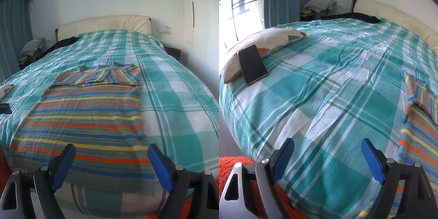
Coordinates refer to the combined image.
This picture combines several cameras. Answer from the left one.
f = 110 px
Relative to the camera, the striped knit sweater at x=88, y=114 sits at a depth of 27.2cm.
Relative to the camera, the cream headboard at x=106, y=23 sits at a depth of 132.9cm.
Relative to the camera, the surface at x=169, y=47 sits at a depth of 123.9cm.
